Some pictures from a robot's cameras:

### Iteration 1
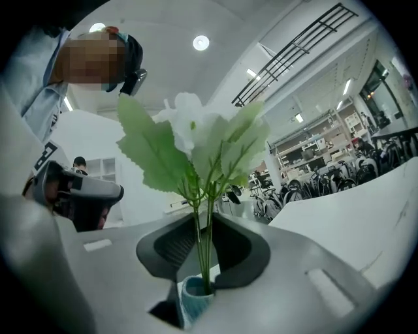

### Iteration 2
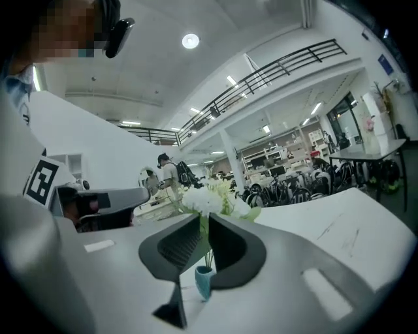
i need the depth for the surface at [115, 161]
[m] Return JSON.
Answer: {"value_m": 1.42}
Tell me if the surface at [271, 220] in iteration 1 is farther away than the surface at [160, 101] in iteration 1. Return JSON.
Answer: {"value": false}
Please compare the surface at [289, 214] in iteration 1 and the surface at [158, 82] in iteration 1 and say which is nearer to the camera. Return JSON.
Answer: {"value": "surface at [289, 214] in iteration 1"}
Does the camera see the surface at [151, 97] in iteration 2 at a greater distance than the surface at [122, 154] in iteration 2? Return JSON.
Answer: {"value": true}
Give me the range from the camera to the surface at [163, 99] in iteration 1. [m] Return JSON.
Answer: {"value_m": 4.34}
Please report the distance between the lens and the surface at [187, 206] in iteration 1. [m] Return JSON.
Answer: {"value_m": 1.54}
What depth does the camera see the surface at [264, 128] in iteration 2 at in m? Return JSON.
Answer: {"value_m": 3.54}
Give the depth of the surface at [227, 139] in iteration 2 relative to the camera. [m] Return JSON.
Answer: {"value_m": 2.99}
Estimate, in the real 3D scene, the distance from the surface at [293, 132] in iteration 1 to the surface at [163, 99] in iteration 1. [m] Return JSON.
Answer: {"value_m": 5.71}
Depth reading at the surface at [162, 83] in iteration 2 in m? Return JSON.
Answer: {"value_m": 3.54}
